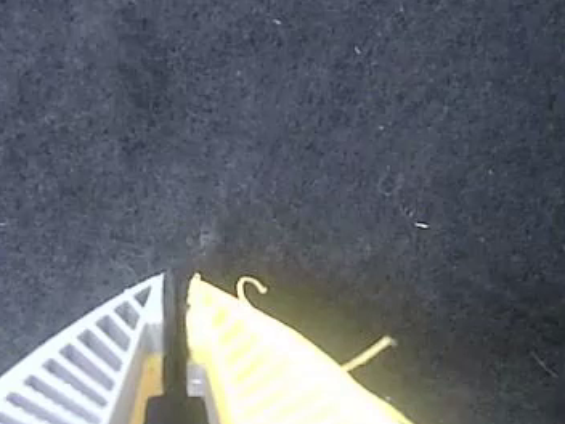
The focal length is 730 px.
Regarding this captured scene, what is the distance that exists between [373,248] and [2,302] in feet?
0.221

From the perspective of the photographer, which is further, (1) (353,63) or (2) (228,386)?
(1) (353,63)

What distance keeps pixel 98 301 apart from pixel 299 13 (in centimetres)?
6.4

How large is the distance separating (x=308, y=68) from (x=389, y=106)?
0.017 meters

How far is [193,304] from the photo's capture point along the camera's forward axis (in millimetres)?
120

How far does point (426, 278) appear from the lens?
137 mm

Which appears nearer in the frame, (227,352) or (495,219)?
(227,352)

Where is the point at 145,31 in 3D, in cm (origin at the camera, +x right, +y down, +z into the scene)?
(-2.5, -3.3, 13.1)

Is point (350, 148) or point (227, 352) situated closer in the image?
point (227, 352)

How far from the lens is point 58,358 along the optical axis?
97 mm

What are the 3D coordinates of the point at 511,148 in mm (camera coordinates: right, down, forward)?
(43, -12, 139)

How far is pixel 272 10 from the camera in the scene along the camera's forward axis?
0.134 m

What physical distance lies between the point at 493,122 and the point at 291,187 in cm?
4.0

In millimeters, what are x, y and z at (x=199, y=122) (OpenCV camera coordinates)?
(-15, -16, 132)

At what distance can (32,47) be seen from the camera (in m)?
0.129

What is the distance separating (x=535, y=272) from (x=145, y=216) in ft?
0.240

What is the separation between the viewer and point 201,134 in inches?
5.21

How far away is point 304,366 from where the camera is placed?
0.319 ft

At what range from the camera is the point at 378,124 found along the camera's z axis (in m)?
0.136

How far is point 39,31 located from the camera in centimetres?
12.9
